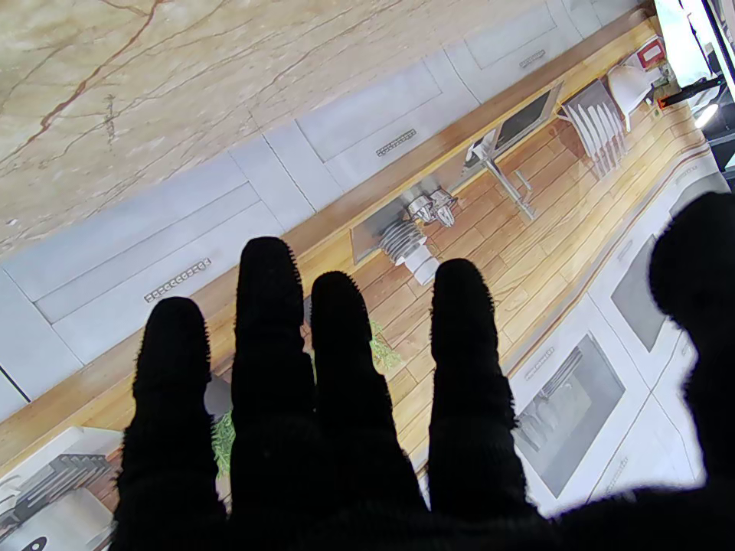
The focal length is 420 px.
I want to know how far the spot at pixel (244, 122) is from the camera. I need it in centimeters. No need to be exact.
41 cm

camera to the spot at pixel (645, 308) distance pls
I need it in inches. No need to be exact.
30 in

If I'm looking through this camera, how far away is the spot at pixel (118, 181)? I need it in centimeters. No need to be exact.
36 cm

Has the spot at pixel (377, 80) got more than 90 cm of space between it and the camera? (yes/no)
no

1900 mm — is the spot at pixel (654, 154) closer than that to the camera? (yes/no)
yes

